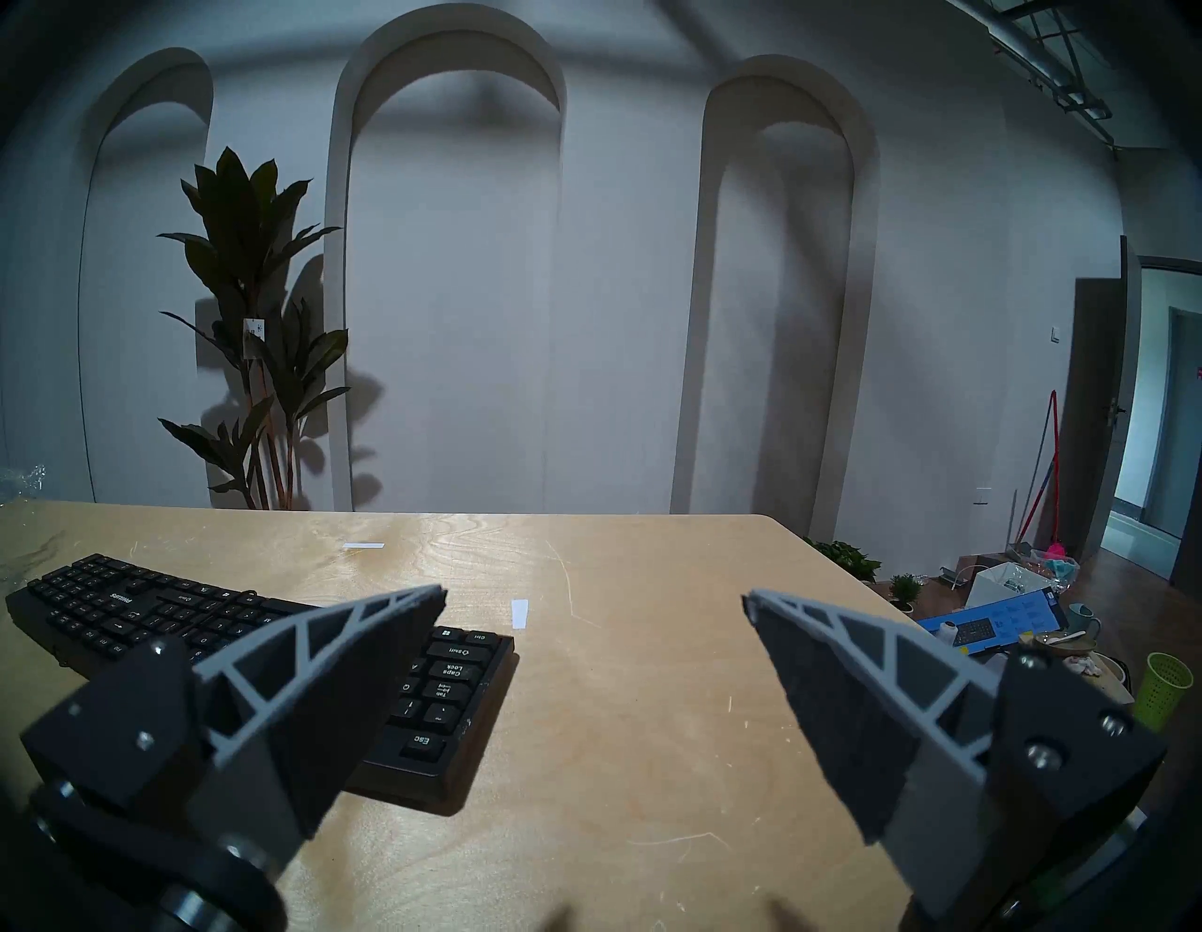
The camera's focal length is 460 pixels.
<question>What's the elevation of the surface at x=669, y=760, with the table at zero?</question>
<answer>0.0 in</answer>
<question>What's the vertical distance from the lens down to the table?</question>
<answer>8.8 in</answer>
